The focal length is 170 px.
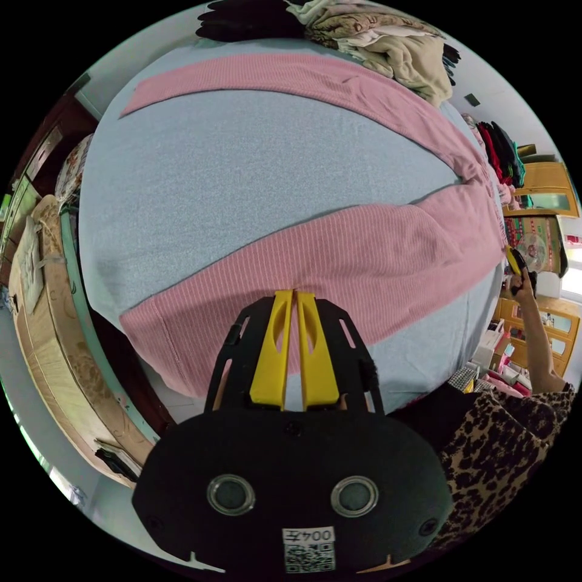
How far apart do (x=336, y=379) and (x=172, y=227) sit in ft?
0.565

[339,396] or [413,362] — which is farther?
[413,362]

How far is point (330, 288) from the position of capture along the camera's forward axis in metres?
0.160

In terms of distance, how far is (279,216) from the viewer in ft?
0.477

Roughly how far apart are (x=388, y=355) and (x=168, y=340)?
25.3cm

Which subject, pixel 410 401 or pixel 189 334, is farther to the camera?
pixel 410 401

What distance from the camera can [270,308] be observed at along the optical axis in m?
0.109

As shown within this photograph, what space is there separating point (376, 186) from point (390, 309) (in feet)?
0.474

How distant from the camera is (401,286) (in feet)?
0.590

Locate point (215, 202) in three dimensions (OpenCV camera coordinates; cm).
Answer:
(-7.0, -8.5, 13.2)

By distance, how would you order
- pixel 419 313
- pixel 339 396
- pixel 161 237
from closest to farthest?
1. pixel 339 396
2. pixel 161 237
3. pixel 419 313

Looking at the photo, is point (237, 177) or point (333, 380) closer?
point (333, 380)

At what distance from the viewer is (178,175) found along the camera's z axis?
0.389 ft

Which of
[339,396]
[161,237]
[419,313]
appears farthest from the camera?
[419,313]

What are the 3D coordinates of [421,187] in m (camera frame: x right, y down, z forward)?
(0.183, -0.157, 0.174)

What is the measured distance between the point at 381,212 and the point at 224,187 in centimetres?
15.7

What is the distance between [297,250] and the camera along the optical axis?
5.72 inches

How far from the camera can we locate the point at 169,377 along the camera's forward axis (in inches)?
5.44

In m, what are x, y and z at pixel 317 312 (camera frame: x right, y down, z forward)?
(0.015, 0.010, 0.106)

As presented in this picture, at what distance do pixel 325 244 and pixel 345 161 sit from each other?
0.107 meters

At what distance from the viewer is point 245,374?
68 mm

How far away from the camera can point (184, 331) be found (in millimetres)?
136

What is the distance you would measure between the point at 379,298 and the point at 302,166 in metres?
0.160
